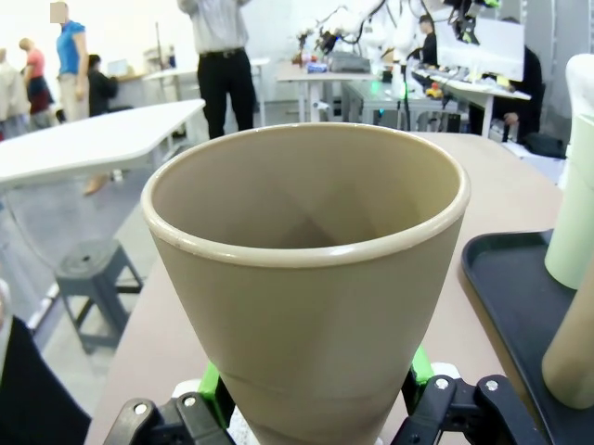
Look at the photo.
Prompt: Find out if the spot at pixel (337, 55) is farther than 4 m from the camera
Response: No.

Prompt: the depth at the spot at pixel (465, 47) (m)?
Response: 1.73 m.

Prompt: From the camera, how far is the spot at pixel (228, 61) (m)?
Response: 1.91 m.

Prompt: The spot at pixel (177, 136) vs the spot at pixel (132, 301): is the first one nearer the camera?
Response: No.

Prompt: The spot at pixel (70, 109) is further than the spot at pixel (451, 173) by how much (m)?
Response: 2.23 m.

Prompt: What is the distance between the spot at pixel (465, 47) and the spot at pixel (177, 136), measured point to point (m)?
Response: 3.14 m.

Prompt: Using depth, how far is the spot at pixel (451, 173) from the spot at pixel (337, 55) (m)?
Response: 2.06 m.

Prompt: How far is the spot at pixel (70, 109) from the spot at pixel (228, 61) (m)?
Response: 1.56 m.

